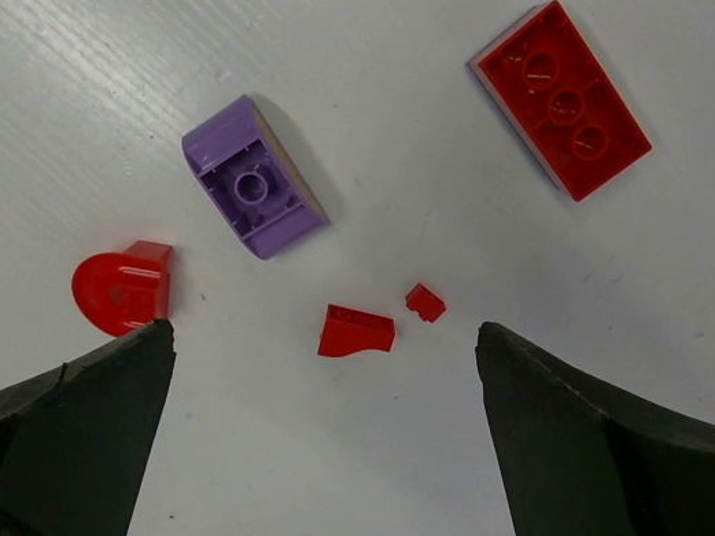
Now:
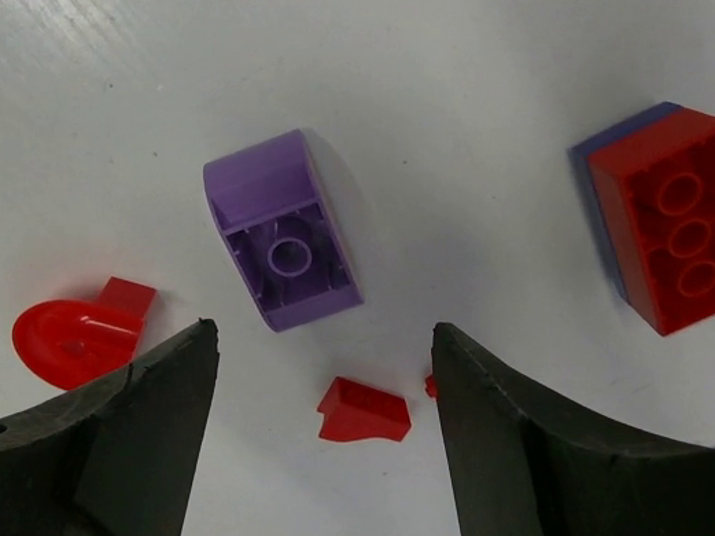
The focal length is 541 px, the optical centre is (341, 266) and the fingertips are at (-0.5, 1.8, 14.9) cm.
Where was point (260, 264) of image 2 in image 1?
[232, 198]
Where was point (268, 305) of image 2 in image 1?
[244, 231]
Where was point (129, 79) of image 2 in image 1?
[125, 84]
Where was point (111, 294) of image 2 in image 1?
[138, 249]
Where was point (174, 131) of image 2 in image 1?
[161, 115]
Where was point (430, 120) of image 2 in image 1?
[345, 67]
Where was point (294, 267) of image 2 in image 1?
[256, 196]
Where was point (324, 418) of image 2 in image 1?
[320, 337]
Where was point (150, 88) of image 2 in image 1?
[140, 88]
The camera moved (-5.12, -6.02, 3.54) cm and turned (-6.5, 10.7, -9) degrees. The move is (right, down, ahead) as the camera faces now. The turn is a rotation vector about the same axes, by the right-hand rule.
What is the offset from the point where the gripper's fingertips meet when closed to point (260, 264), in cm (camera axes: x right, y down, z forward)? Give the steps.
In image 1: (232, 198)
Lens distortion: small
With the camera's turn undone = (232, 198) rotated by (6.5, -10.7, 9) degrees = (136, 103)
Parallax in y = 103 - 264 = -161 px
Pixels from centre = 103 - 266 = -163 px
Depth = (focal length * move down - pixels from centre * move ahead) / parallax = (541 * (-6.02) - (-163) * 3.54) / (-161) = (-3256.82 - (-577.02)) / (-161) = -2679.8 / (-161) = 16.6 cm
Right of the camera = (x - centre x) * depth / focal length = (260 - 341) * 16.6 / 541 = -2.5 cm
Down from the camera = (y - centre y) * depth / focal length = (264 - 266) * 16.6 / 541 = -0.1 cm
From the fingertips = (right, down, depth) - fingertips = (-2.5, -0.1, 16.6) - (-0.5, 1.8, 14.9) = (-2.0, -1.9, 1.7) cm
If I closed now, would that point be between the fingertips? no
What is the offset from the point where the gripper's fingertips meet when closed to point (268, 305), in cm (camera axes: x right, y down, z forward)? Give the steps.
In image 1: (244, 231)
Lens distortion: small
With the camera's turn undone = (244, 231) rotated by (6.5, -10.7, 9) degrees = (145, 141)
Parallax in y = 141 - 305 = -164 px
Pixels from centre = 141 - 266 = -125 px
Depth = (focal length * move down - pixels from centre * move ahead) / parallax = (541 * (-6.02) - (-125) * 3.54) / (-164) = (-3256.82 - (-442.5)) / (-164) = -2814.32 / (-164) = 17.2 cm
Right of the camera = (x - centre x) * depth / focal length = (268 - 341) * 17.2 / 541 = -2.3 cm
Down from the camera = (y - centre y) * depth / focal length = (305 - 266) * 17.2 / 541 = 1.2 cm
From the fingertips = (right, down, depth) - fingertips = (-2.3, 1.2, 17.2) - (-0.5, 1.8, 14.9) = (-1.8, -0.6, 2.3) cm
If I closed now, would that point be between the fingertips? no
